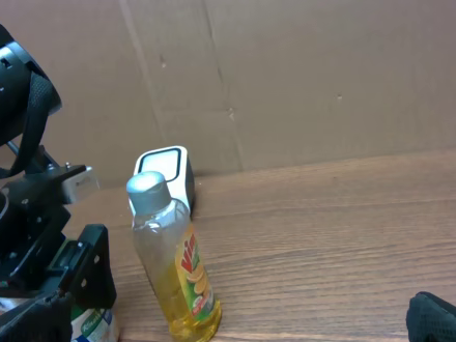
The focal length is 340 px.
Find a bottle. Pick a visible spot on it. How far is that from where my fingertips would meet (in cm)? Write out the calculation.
Where the fingertips would meet: pixel (247, 308), depth ≈ 9.5 cm
Bottle: pixel (164, 237), depth ≈ 26.2 cm
Forward = object depth - fingertip depth = 26.2 - 9.5 = 16.7 cm
Right of the fingertips ≈ -6.5 cm
Down from the fingertips ≈ 0.6 cm
Straight-line distance = √(forward² + right² + down²) = √(16.7² + (-6.5)² + 0.6²) = 17.9 cm
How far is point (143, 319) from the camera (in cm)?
35.5
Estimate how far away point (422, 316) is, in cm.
8.8
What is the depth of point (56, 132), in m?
0.703
